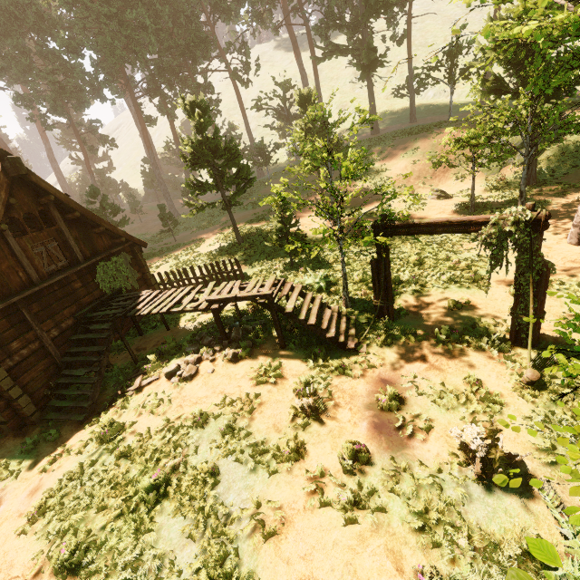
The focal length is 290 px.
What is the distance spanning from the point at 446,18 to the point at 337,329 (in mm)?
84080

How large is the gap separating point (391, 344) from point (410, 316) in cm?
151

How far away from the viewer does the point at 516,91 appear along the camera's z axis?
18812 mm

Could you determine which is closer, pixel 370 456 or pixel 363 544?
pixel 363 544

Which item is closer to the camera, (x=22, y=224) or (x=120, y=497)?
(x=120, y=497)

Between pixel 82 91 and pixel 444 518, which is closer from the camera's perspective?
pixel 444 518

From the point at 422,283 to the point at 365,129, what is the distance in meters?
37.5

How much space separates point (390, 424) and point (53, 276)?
41.2 feet

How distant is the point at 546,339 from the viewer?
7.94 m

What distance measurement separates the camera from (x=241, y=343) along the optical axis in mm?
9422

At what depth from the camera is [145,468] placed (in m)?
6.77

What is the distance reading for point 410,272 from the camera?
12320mm

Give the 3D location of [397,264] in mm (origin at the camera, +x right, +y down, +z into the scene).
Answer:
(4991, -1200, 13477)

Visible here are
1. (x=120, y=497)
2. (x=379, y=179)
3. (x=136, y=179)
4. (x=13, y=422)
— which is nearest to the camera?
(x=120, y=497)

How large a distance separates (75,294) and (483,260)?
16.6 metres

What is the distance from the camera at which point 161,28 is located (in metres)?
28.3

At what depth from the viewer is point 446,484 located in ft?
17.3

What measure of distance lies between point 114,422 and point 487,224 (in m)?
11.0

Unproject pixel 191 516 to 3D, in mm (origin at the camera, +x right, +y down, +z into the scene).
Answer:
(-1891, 4349, 5578)

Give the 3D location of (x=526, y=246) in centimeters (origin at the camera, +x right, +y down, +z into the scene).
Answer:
(542, -101, 664)

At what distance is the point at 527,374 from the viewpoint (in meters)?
6.54

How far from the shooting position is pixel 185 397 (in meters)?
8.36

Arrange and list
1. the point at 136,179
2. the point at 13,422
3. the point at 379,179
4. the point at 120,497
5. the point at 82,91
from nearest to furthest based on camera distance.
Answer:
the point at 120,497 → the point at 13,422 → the point at 379,179 → the point at 82,91 → the point at 136,179
